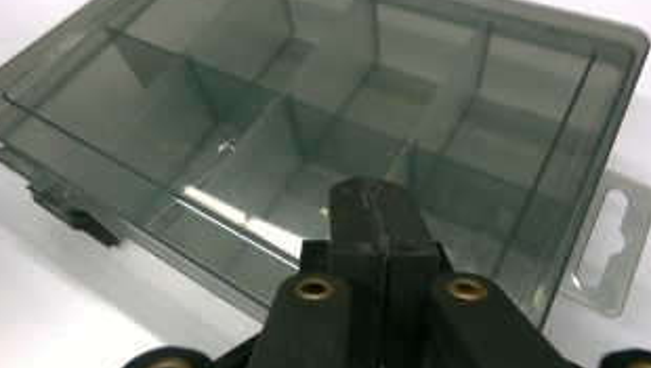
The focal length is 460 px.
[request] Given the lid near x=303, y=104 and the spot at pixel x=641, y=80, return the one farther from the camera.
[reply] the spot at pixel x=641, y=80
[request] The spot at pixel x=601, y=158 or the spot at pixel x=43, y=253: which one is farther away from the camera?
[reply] the spot at pixel x=43, y=253
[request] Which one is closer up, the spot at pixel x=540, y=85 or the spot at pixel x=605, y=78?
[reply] the spot at pixel x=605, y=78
